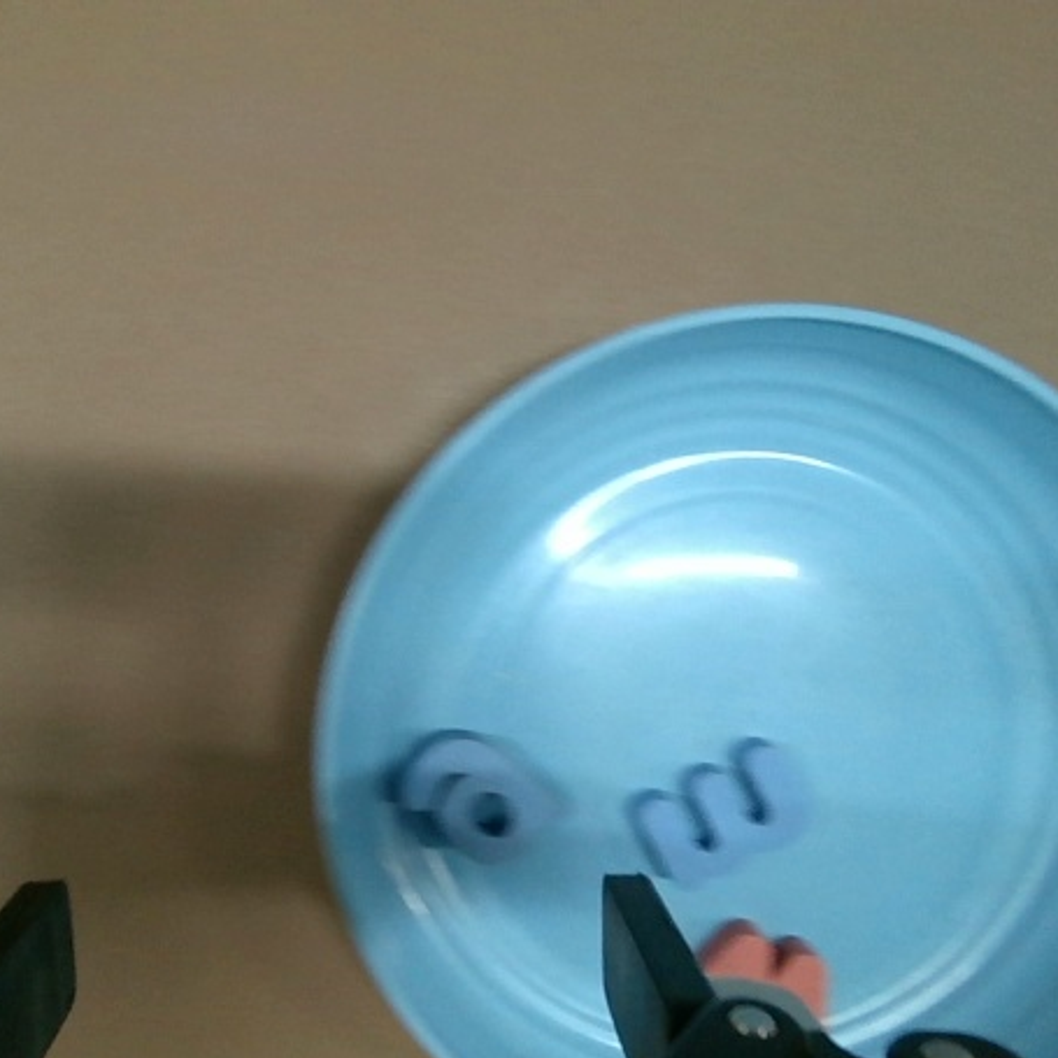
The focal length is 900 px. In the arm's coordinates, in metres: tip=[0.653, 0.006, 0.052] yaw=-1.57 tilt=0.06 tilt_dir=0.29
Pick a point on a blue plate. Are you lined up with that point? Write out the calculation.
Blue plate: at (952, 584)
Going straight down, the gripper lands at: (350, 820)
Error right in the image ~ 0.142 m
Error up in the image ~ 0.050 m
Image right, in the arm's axes = (cos(yaw), sin(yaw)) = (cos(-1.57), sin(-1.57)) = (0.001, -1.000)
Image up, in the arm's axes = (-sin(yaw), cos(yaw)) = (1.000, 0.001)
Move = error right * image right + error up * image up = 0.142 * (0.001, -1.000) + 0.050 * (1.000, 0.001) = (0.050, -0.142) m
Target = tip + move = (0.653, 0.006) + (0.050, -0.142) = (0.703, -0.136) m
Length of the move = sqrt(0.050**2 + (-0.142)**2) = 0.151 m
Lined up (within 0.02 m)? 0.151 >= 0.02, so no
